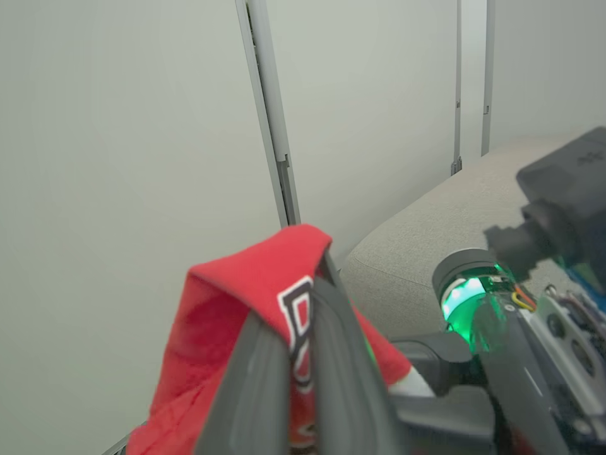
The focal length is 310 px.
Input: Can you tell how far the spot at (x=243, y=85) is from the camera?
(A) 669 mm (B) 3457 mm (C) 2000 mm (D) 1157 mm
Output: (A) 669 mm
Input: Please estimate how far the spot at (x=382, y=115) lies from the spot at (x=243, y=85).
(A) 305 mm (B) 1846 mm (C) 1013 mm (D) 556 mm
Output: (D) 556 mm
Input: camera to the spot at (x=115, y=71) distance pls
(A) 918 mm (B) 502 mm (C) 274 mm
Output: (B) 502 mm
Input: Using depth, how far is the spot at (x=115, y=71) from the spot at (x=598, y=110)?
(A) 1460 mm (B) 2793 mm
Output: (A) 1460 mm
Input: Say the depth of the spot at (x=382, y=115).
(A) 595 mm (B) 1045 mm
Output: (B) 1045 mm
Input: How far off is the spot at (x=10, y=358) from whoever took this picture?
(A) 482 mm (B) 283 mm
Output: (A) 482 mm
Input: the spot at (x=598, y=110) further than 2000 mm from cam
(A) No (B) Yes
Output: (A) No
